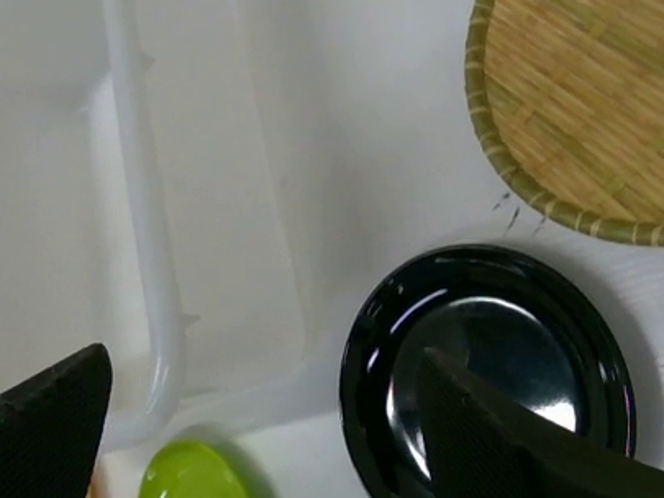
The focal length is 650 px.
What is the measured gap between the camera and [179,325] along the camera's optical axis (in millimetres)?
286

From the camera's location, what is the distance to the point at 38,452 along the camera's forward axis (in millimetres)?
102

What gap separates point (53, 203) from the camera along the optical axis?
572 mm

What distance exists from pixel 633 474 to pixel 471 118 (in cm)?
24.3

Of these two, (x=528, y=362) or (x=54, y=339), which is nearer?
(x=528, y=362)

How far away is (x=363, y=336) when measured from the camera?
34.1cm

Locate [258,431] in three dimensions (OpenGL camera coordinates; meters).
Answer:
(-0.049, -0.120, -0.415)

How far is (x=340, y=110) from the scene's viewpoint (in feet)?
1.286

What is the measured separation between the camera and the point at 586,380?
0.874 ft

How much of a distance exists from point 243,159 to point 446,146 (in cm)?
12.8

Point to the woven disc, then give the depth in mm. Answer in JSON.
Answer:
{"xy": [650, 71], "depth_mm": 268}

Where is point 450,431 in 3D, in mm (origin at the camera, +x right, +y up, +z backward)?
(21, -33, -118)

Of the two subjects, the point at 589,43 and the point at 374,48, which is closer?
the point at 589,43

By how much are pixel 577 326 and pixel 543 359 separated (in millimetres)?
25

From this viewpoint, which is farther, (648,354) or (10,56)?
(10,56)

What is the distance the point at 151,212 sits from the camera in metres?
0.301

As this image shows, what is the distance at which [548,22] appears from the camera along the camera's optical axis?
29.4 cm

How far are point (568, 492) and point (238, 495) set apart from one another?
1.209 feet
